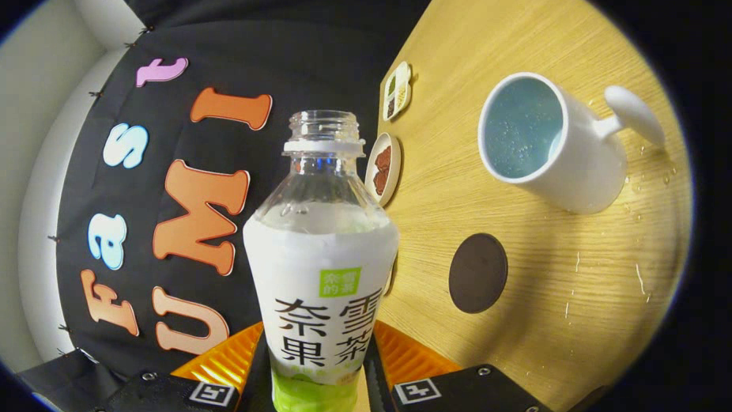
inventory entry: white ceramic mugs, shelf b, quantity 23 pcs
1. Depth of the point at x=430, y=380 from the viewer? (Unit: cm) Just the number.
7.2
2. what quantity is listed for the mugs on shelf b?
23 pcs
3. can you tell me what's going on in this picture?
a gripper is holding an open plastic bottle near a wooden table with a white mug and a dark round coaster, with colourful letters on a black cloth behind.
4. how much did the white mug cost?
i can't tell its price from a photo.
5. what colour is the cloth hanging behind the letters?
black
